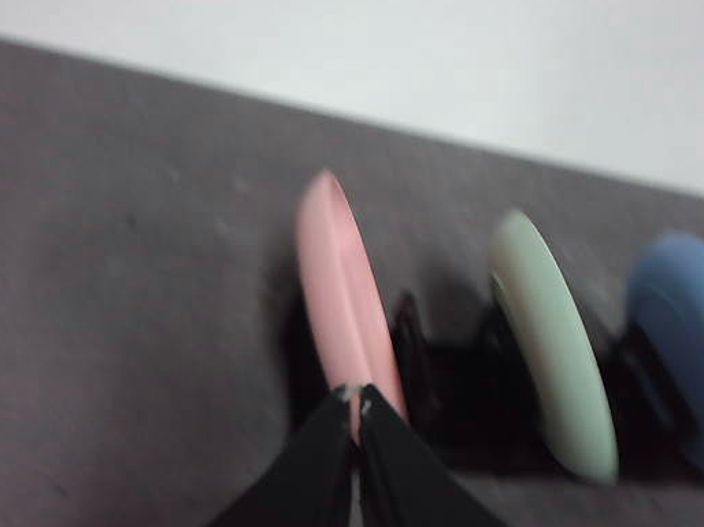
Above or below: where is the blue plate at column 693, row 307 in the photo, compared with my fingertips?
The blue plate at column 693, row 307 appears above the fingertips in the photo.
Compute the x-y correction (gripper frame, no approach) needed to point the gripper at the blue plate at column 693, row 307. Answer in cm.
Move the gripper 22.9 centimetres to the right and 11.0 centimetres down.
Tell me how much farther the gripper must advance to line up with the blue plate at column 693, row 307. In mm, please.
Approx. 281 millimetres.
